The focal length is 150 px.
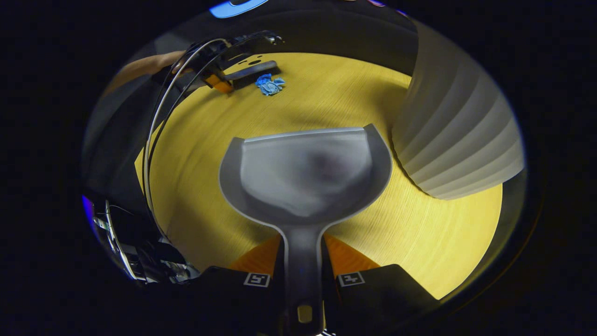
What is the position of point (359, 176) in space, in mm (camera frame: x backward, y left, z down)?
(-162, -69, 6)

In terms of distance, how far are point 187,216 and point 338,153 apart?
263 millimetres

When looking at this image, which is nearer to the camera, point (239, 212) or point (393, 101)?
point (239, 212)

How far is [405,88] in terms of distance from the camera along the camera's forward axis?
232 mm

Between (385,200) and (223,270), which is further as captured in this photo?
(385,200)

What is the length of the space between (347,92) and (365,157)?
17.0cm

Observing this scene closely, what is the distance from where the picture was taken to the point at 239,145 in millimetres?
188

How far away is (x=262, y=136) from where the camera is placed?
0.625 ft

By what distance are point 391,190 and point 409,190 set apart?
2.8cm

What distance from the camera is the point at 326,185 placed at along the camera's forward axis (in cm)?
16.6

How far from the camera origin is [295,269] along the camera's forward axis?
3.56 inches

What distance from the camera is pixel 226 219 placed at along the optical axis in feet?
0.593

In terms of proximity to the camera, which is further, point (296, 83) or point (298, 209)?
point (296, 83)

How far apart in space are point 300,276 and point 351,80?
378mm

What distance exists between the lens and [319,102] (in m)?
0.236

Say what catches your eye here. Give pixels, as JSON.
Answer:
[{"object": "desktop", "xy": [419, 233]}]

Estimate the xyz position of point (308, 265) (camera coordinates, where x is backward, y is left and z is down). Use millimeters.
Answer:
(-93, -7, 81)

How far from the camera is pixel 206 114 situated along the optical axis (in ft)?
0.942
